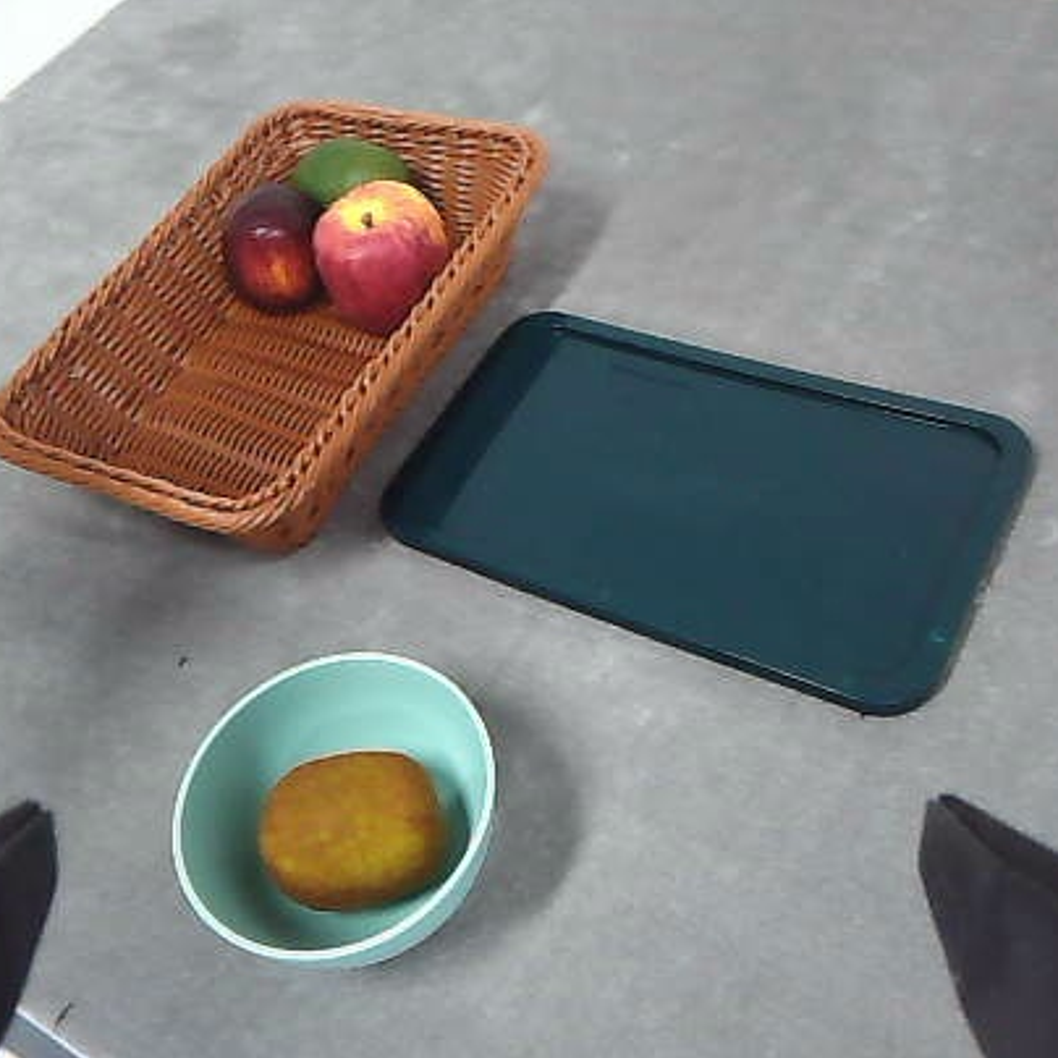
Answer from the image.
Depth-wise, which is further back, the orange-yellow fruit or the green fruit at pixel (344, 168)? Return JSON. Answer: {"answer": "green fruit"}
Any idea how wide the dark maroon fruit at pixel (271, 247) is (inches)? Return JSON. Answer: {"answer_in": 1.9}
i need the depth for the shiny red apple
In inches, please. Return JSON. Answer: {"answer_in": 23.3}
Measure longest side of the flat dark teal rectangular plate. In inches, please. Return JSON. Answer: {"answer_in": 10.6}
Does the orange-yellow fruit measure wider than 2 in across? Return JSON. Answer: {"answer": true}
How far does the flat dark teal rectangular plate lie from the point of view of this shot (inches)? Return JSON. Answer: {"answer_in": 21.3}
